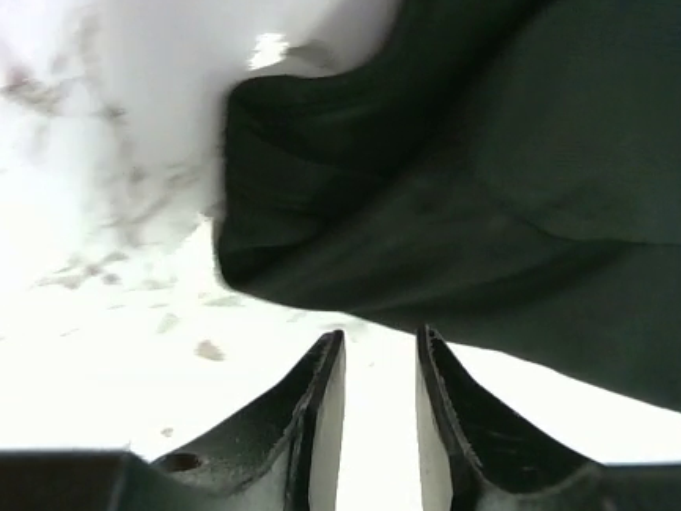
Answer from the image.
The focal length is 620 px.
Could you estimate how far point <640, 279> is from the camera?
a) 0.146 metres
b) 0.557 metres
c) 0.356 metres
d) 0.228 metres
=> d
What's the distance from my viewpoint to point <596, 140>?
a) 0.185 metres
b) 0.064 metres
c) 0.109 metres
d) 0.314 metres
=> a
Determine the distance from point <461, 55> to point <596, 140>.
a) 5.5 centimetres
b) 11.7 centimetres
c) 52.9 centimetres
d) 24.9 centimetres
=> a
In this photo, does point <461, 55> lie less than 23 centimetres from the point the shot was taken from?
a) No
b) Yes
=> b
